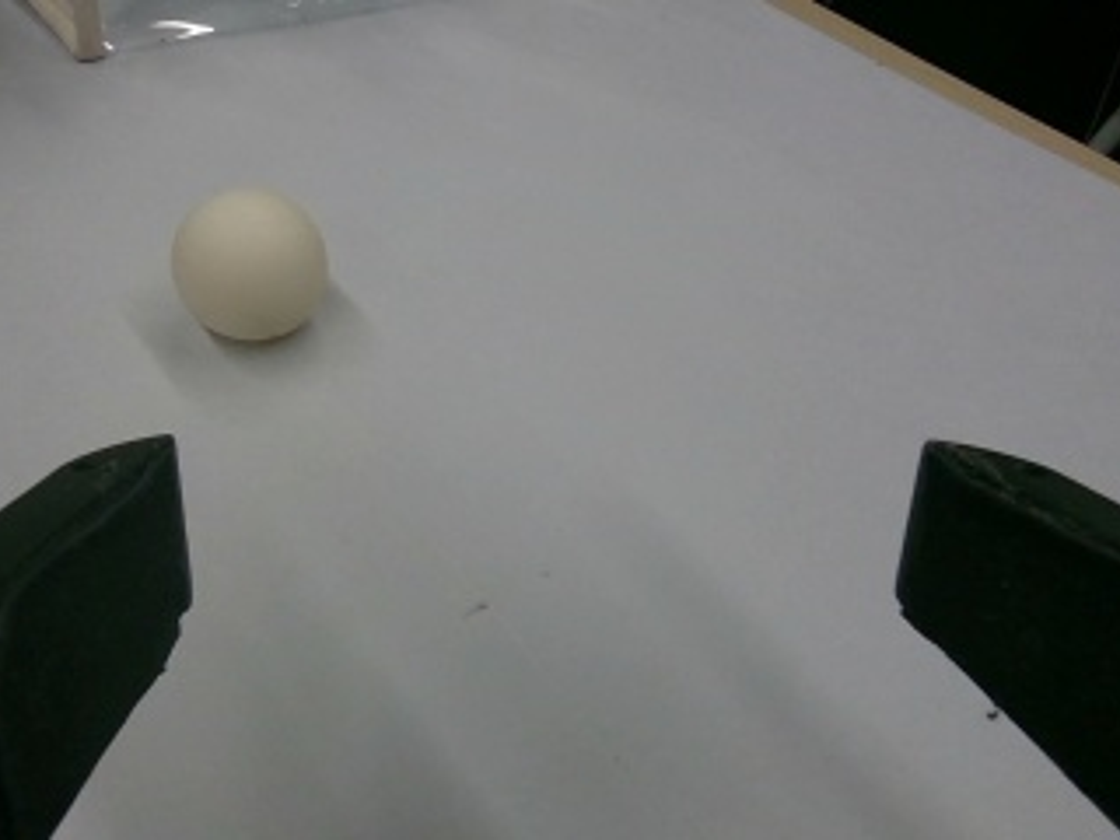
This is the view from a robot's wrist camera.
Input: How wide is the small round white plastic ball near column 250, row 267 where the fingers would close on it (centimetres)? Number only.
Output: 3.8
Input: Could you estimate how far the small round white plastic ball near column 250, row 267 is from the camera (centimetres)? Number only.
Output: 18.6
